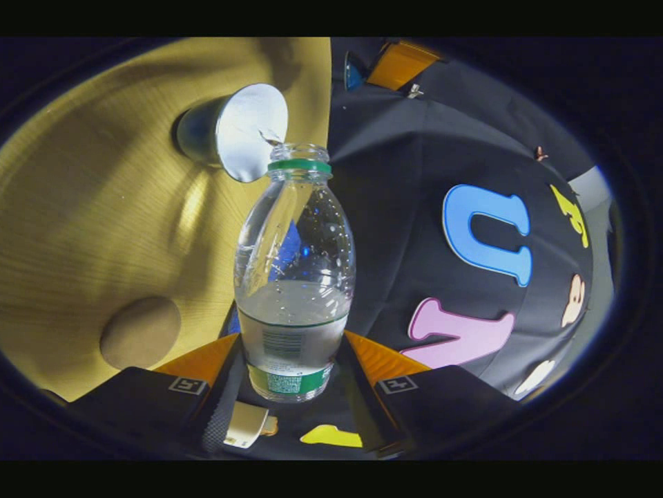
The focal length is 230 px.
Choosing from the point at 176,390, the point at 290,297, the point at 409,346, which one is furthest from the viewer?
the point at 409,346

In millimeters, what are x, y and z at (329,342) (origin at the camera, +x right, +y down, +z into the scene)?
(1, 56, 114)

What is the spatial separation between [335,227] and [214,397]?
10.1 centimetres

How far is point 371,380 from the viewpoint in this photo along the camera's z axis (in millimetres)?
87

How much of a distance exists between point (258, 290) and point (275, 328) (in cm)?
2.3

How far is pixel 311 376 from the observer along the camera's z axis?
115 millimetres

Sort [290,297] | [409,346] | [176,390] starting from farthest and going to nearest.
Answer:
[409,346], [290,297], [176,390]

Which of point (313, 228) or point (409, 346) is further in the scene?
point (409, 346)

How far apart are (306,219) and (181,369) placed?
0.336ft

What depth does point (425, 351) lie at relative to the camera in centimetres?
49.8

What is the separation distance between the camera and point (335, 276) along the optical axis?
0.350ft

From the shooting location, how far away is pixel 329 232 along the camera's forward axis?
10.5cm

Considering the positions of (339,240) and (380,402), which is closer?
(380,402)

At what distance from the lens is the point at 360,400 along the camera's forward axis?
8.1 centimetres

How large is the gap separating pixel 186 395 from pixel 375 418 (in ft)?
0.242

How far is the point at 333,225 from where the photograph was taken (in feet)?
0.349

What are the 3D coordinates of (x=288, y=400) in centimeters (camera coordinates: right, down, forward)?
(-2.3, 11.2, 11.7)

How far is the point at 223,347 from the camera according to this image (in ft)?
0.359

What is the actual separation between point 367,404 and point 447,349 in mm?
545

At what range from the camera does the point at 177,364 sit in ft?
0.259

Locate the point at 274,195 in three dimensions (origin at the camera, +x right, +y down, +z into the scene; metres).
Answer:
(-0.026, -0.029, 0.103)

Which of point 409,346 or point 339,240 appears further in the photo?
point 409,346

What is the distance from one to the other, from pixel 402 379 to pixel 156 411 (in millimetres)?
99
